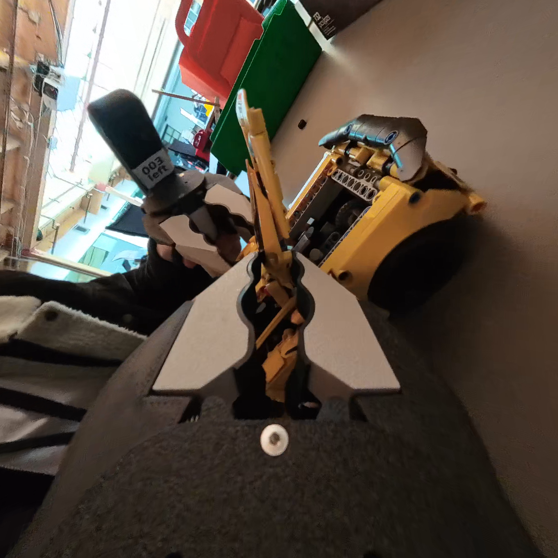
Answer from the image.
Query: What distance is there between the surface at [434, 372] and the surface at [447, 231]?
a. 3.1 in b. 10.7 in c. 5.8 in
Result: a
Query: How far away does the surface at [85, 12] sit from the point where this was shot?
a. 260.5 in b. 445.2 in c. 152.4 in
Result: c
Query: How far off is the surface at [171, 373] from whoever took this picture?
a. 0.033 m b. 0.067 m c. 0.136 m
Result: b
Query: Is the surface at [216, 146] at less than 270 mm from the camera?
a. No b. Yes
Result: a
